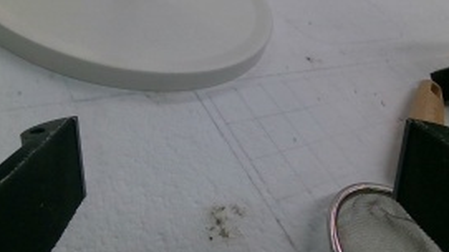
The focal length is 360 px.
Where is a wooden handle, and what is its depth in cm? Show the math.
Pixel: (426, 105)
Edge pixels: (414, 97), (443, 104)
Size in pixels = √((443 − 414)² + (104 − 97)²) = 30 px
Real size ≈ 2.1 cm
Depth = focal length × real size / size in pixels = 360 × 2.1 / 30 = 25.2 cm
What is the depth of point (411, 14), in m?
0.403
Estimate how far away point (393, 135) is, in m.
0.228
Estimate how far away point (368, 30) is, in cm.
33.4
